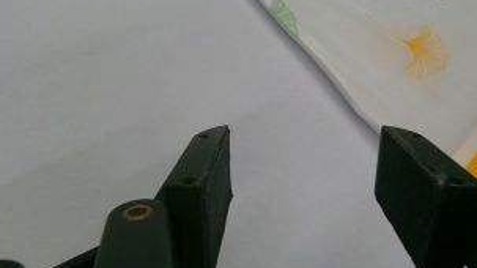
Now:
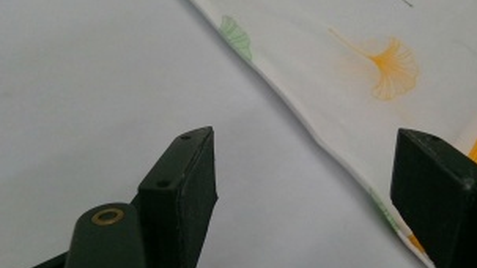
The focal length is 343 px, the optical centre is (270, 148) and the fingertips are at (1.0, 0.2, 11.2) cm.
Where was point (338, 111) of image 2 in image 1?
[375, 86]
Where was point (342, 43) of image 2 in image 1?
[378, 27]
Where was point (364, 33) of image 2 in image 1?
[398, 20]
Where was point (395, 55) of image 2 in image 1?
[427, 41]
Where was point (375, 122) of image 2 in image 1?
[409, 98]
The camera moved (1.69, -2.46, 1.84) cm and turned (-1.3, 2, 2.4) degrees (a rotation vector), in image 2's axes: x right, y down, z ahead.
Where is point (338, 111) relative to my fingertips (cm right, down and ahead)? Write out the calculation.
In image 1: (375, 86)
Lens distortion: small
Without the rotation = (375, 86) rotated by (1.3, -2, -2.4) degrees = (360, 75)
Shift in y = 75 - 111 = -36 px
Pixels from centre = 75 - 148 = -73 px
Depth = (focal length × move down - pixels from centre × move ahead) / shift = (343 × (-2.46) - (-73) × 1.84) / (-36) = (-843.78 - (-134.32)) / (-36) = -709.46 / (-36) = 19.7 cm
Right of the camera = (x - centre x) × depth / focal length = (338 - 270) × 19.7 / 343 = 3.9 cm
Down from the camera = (y - centre y) × depth / focal length = (111 - 148) × 19.7 / 343 = -2.1 cm
Offset = (right, down, depth) - fingertips = (3.9, -2.1, 19.7) - (1.0, 0.2, 11.2) = (2.9, -2.3, 8.5) cm
Would closing now pinch that exact spot? no
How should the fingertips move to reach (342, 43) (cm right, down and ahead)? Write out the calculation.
In image 1: (378, 27)
Lens distortion: small
Without the rotation = (378, 27) rotated by (1.3, -2, -2.4) degrees = (361, 15)
Shift in y = 15 - 43 = -28 px
Pixels from centre = 15 - 148 = -133 px
Depth = (focal length × move down - pixels from centre × move ahead) / shift = (343 × (-2.46) - (-133) × 1.84) / (-28) = (-843.78 - (-244.72)) / (-28) = -599.06 / (-28) = 21.4 cm
Right of the camera = (x - centre x) × depth / focal length = (342 - 270) × 21.4 / 343 = 4.5 cm
Down from the camera = (y - centre y) × depth / focal length = (43 - 148) × 21.4 / 343 = -6.6 cm
Offset = (right, down, depth) - fingertips = (4.5, -6.6, 21.4) - (1.0, 0.2, 11.2) = (3.5, -6.8, 10.2) cm
Would closing now pinch that exact spot? no
